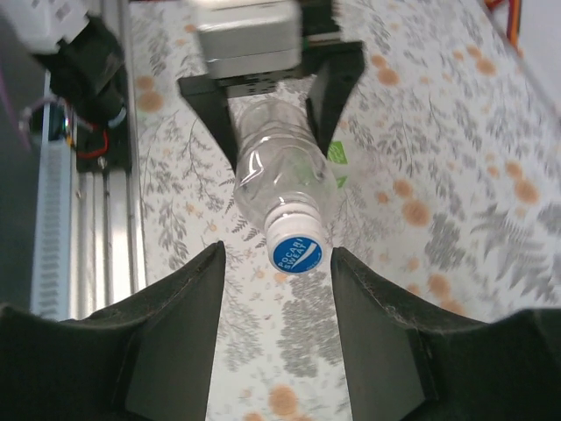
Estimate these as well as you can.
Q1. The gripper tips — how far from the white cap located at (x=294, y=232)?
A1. 0.7 inches.

